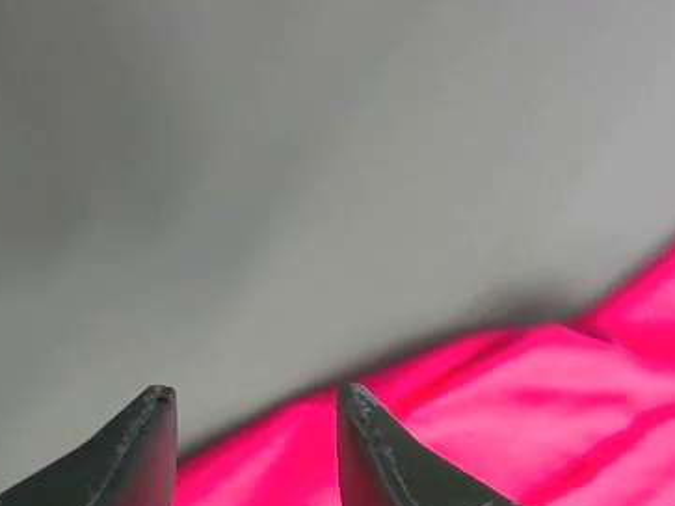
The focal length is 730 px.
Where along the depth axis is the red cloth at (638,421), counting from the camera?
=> ~29 cm
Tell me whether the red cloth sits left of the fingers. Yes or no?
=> no
